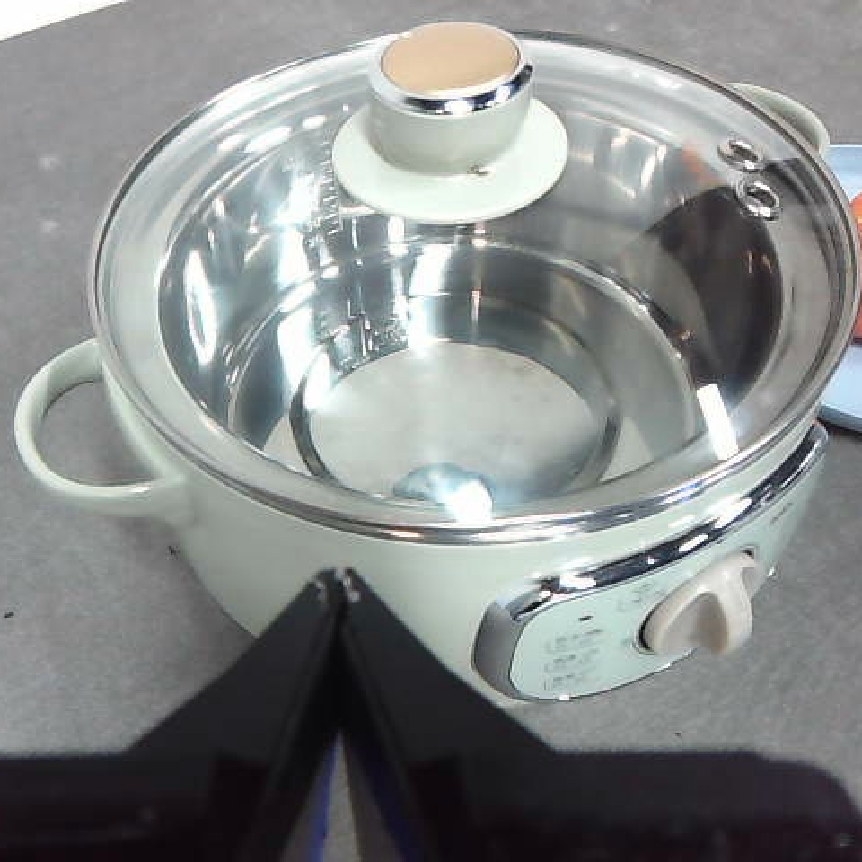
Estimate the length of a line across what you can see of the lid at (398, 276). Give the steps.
Real span: about 23.2 cm
Endpoints: (99, 243), (850, 328)
Apparent span = sqrt((850 - 99)^2 + (328 - 243)^2) = 756 px
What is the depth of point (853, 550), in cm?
33.6
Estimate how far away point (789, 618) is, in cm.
32.2
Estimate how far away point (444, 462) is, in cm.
33.5
